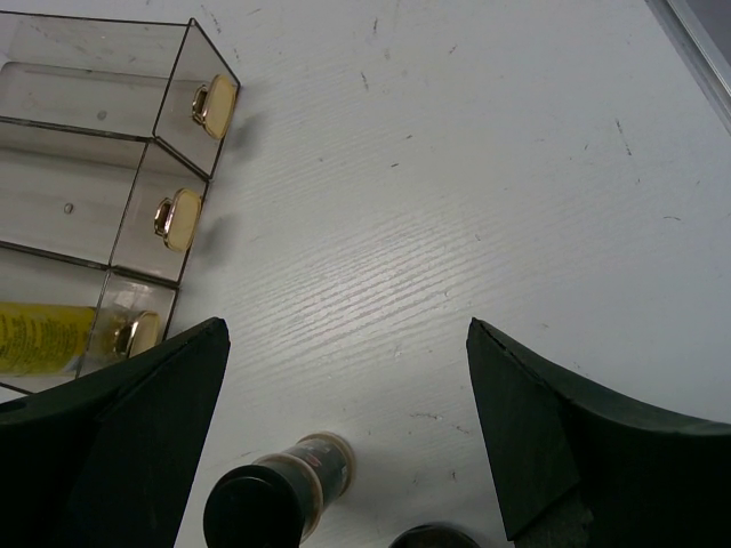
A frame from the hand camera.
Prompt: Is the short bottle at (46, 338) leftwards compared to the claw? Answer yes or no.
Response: Yes.

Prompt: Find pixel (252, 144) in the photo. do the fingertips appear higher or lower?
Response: Lower.

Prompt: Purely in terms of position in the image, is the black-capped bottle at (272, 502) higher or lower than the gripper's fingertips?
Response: Lower.

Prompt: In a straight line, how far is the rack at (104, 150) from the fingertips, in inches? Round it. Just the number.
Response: 12

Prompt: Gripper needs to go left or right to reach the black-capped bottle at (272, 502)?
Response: left

